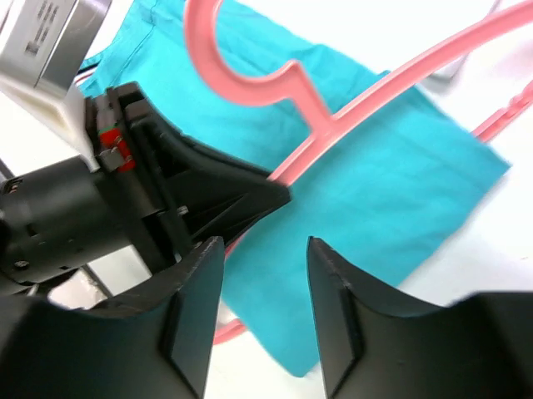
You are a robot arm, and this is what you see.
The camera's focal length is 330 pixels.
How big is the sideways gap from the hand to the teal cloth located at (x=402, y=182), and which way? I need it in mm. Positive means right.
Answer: 118
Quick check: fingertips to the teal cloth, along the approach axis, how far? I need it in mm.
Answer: 112
